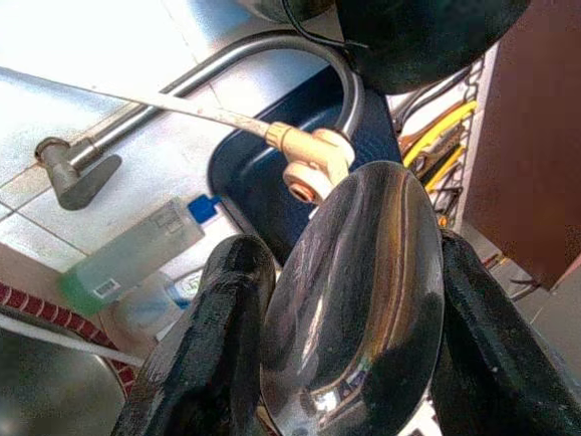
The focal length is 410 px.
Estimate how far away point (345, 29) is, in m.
0.318
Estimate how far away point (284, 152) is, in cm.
33.0
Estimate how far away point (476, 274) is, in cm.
7.1
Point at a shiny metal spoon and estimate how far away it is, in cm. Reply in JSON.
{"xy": [353, 322], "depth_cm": 6.9}
